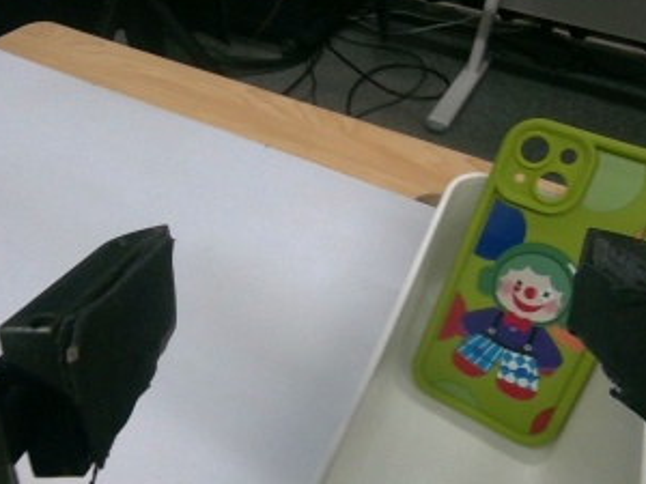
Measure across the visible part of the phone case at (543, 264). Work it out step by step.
Real size ~ 15.0 cm
Edges: (469, 415), (606, 137)
Size in the image = sqrt((606 - 469)**2 + (415 - 137)**2) = 310 px
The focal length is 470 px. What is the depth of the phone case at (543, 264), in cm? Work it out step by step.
Distance = focal length * real size / size in the image = 470 * 15.0 / 310 = 22.7 cm
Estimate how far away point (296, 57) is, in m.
1.69
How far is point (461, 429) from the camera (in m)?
0.24
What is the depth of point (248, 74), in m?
1.65
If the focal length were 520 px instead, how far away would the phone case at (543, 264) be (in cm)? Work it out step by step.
Distance = focal length * real size / size in the image = 520 * 15.0 / 310 = 25.2 cm
